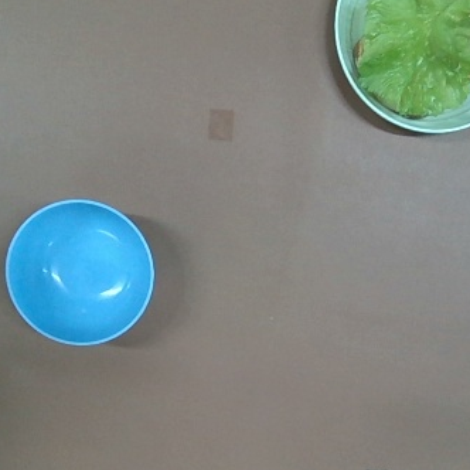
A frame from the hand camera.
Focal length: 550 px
Would pulling the blue bowl at x=79, y=262 to the right bring it closer to the centre of the photo?
yes
Facing the lens head-on, would the blue bowl at x=79, y=262 be off to your right or left?
right
